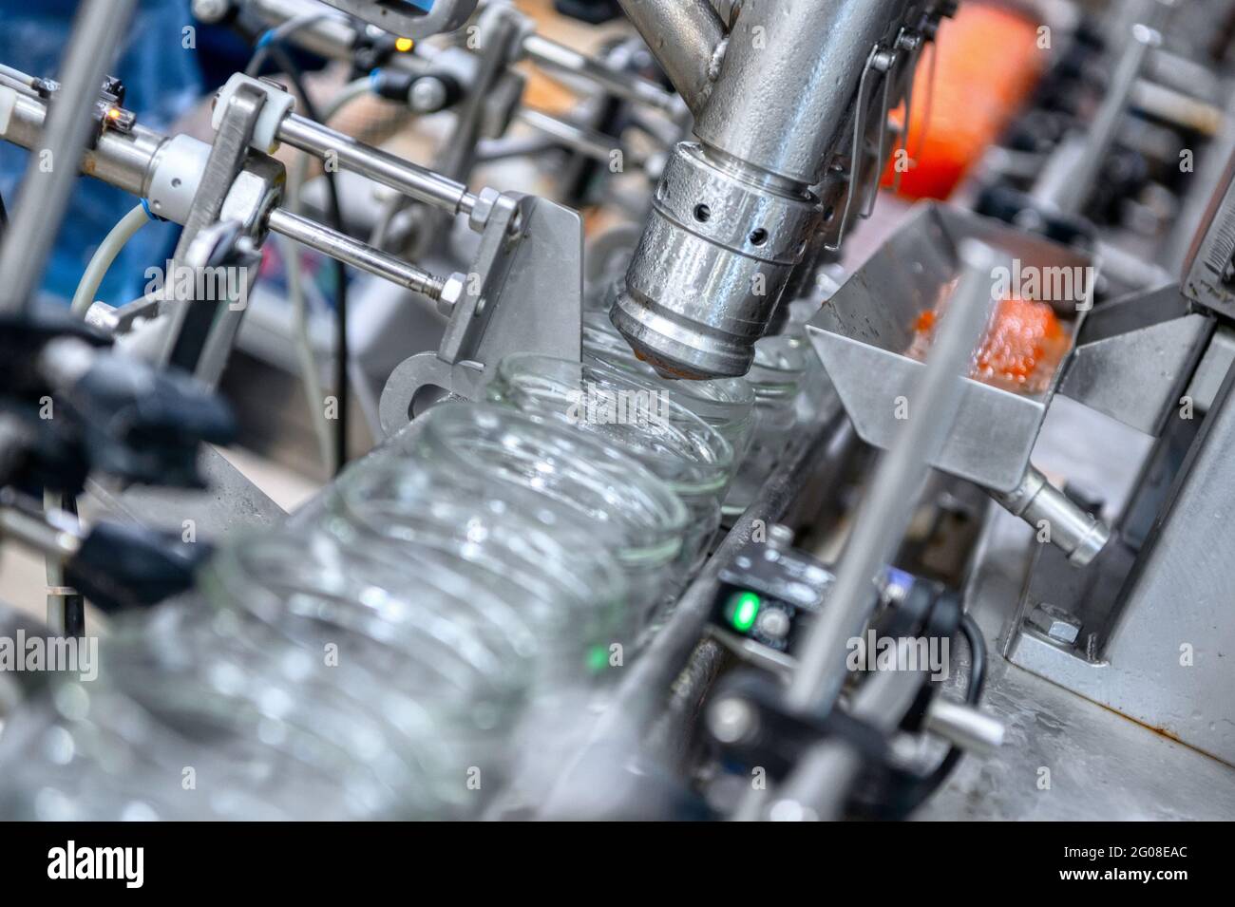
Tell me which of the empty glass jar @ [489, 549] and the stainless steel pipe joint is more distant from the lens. the stainless steel pipe joint
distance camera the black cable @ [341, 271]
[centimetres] 85.5 centimetres
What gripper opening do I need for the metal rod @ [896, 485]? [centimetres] 1.0 centimetres
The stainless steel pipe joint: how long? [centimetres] 7.0 centimetres
